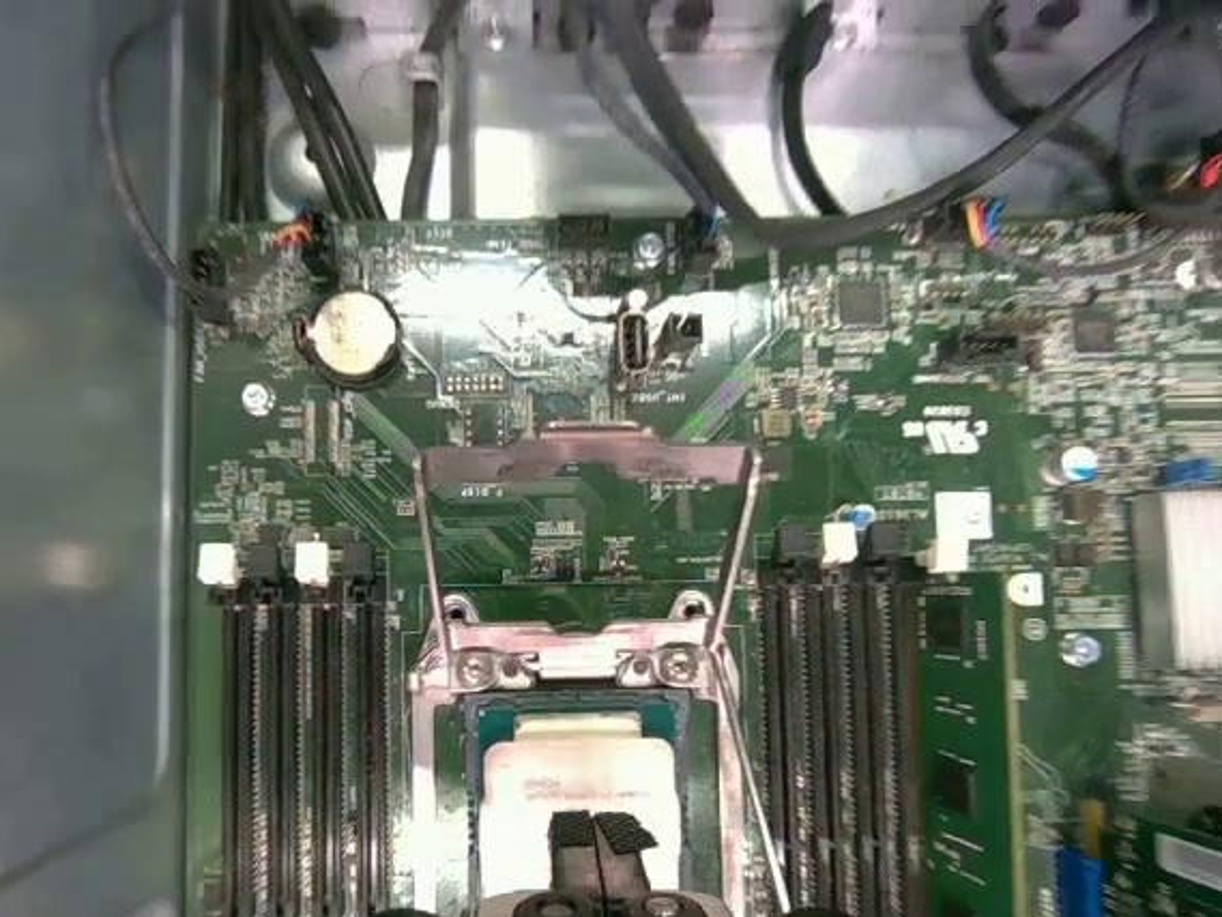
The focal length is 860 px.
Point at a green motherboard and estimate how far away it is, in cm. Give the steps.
Pixel: (950, 419)
Opposite edges: (190, 605), (1137, 605)
Apparent size = 1137 - 190 = 947 px
Actual size ≈ 22.5 cm
Depth = focal length × actual size / apparent size = 860 × 22.5 / 947 = 20.4 cm
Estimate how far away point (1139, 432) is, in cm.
20.7
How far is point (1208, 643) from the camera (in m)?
0.194
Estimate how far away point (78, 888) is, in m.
0.154
